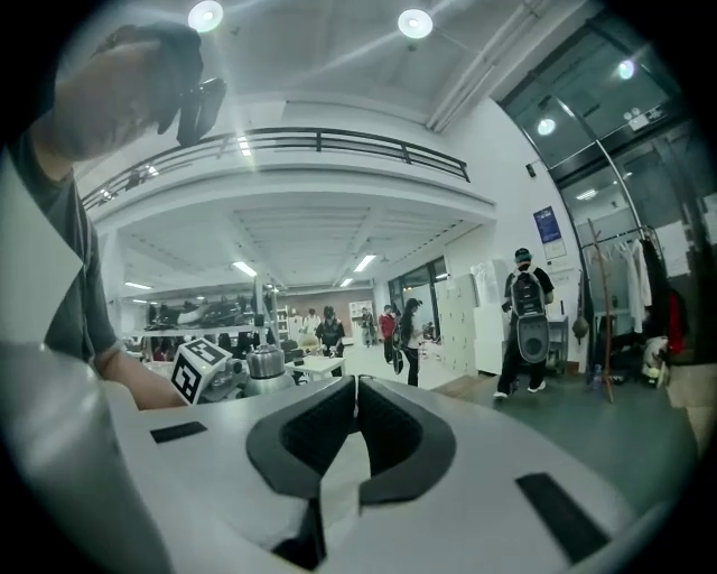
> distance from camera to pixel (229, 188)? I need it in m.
Around 1.28 meters
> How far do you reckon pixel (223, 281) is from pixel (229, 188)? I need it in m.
Around 0.94 meters
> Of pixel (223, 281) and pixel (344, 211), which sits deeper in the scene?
Pixel (344, 211)
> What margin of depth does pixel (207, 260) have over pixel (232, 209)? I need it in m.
Around 1.66 meters
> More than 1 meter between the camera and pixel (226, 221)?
Yes
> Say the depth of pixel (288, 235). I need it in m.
Around 2.86 meters
